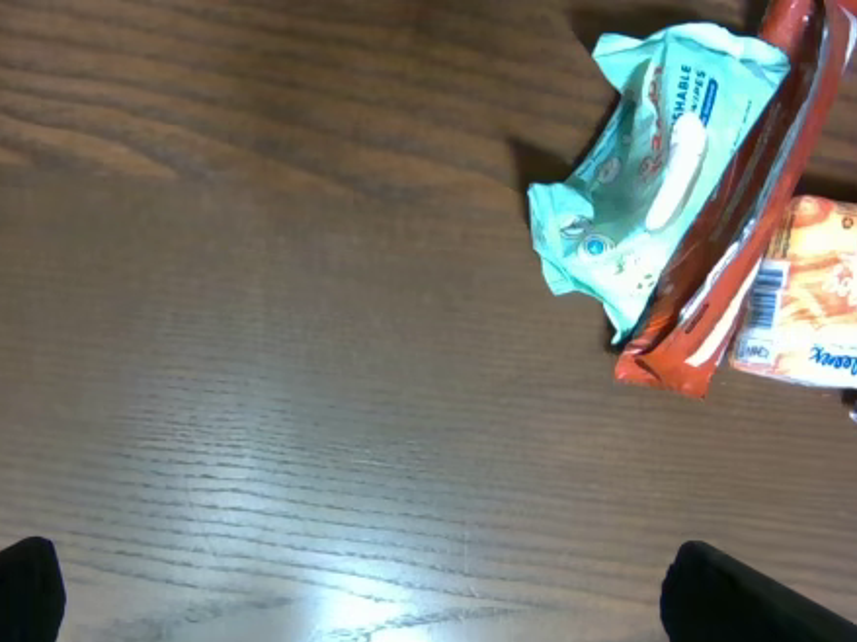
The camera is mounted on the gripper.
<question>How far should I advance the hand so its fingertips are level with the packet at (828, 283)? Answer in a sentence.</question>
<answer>To be level with the packet at (828, 283), the gripper must still advance 167 millimetres.</answer>
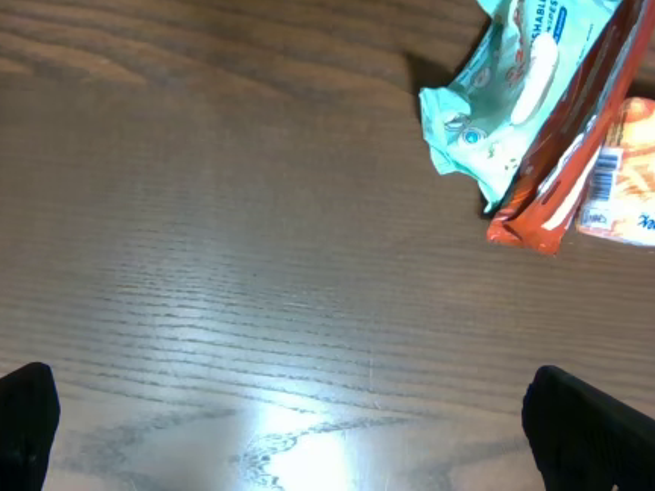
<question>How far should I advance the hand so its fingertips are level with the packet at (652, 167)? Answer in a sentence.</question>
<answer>To be level with the packet at (652, 167), the gripper must still advance 166 millimetres.</answer>
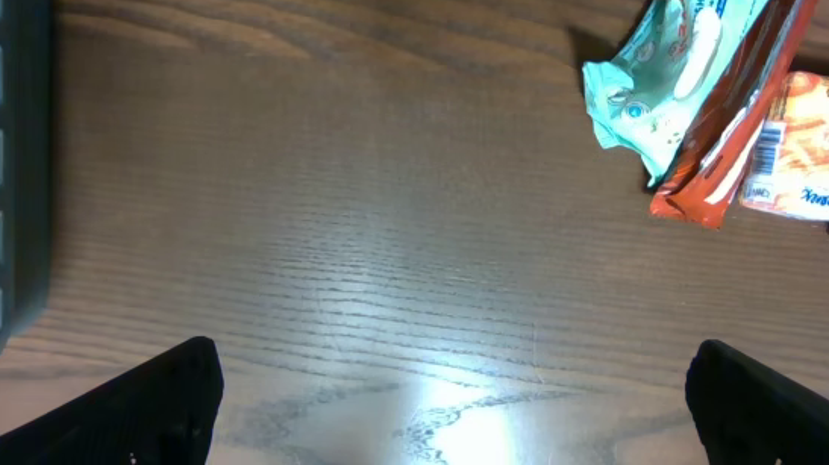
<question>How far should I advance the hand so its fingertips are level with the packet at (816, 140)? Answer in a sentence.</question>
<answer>To be level with the packet at (816, 140), the gripper must still advance 166 millimetres.</answer>
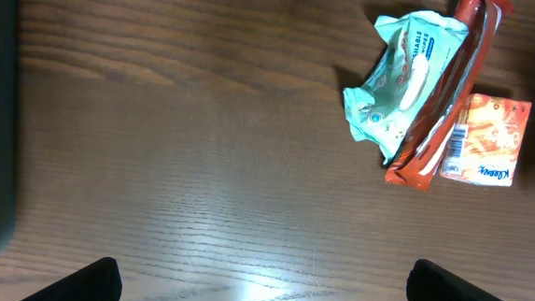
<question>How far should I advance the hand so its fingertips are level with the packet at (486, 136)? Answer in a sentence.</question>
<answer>To be level with the packet at (486, 136), the gripper must still advance 166 millimetres.</answer>
